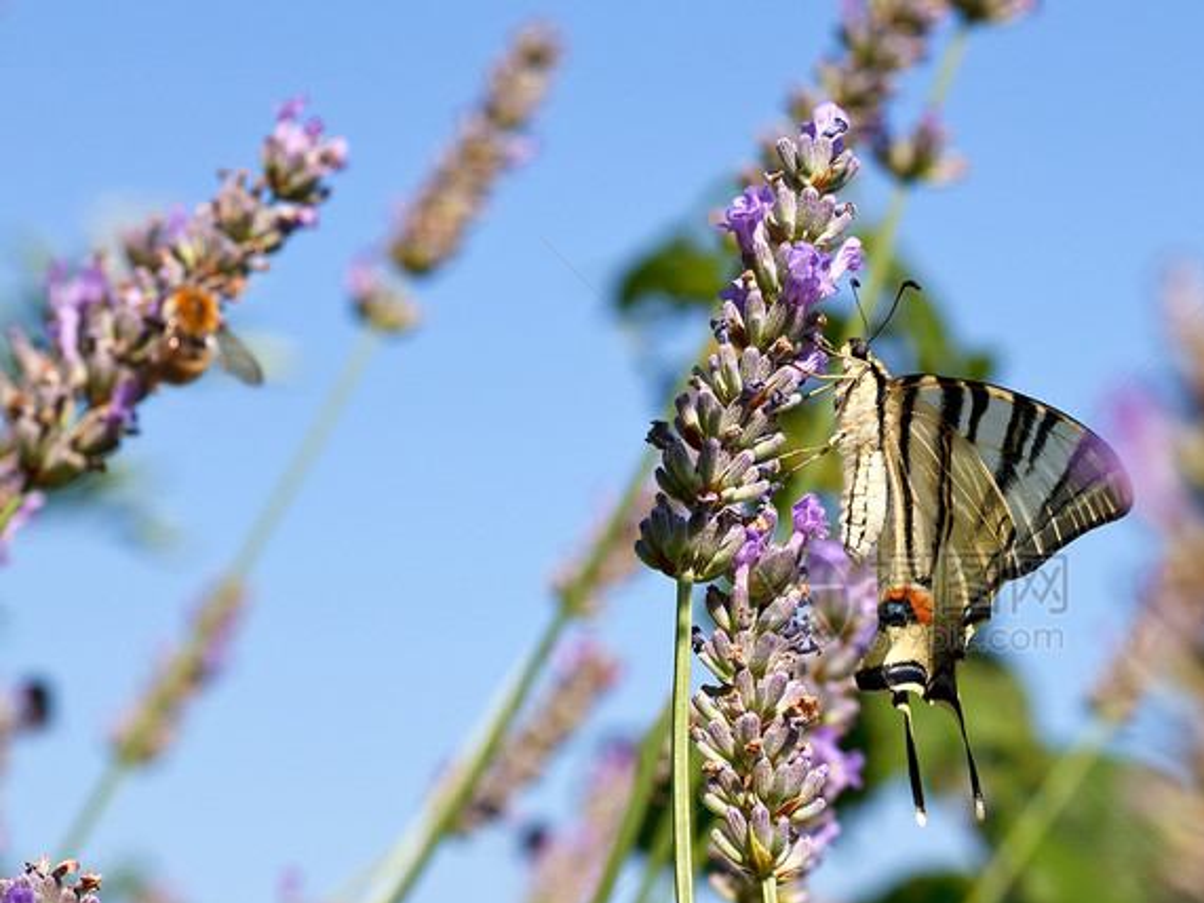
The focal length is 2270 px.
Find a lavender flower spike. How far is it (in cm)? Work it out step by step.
Pixel: (751, 355)
Endpoints: (680, 574), (836, 106)
Size in the image = √((836 - 680)² + (574 - 106)²) = 493 px
Physical size ≈ 6.6 cm
Distance = focal length · physical size / size in the image = 2270 · 6.6 / 493 = 30.4 cm
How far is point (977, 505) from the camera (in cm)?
44.1
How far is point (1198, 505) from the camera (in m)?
0.197
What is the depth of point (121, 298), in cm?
37.7
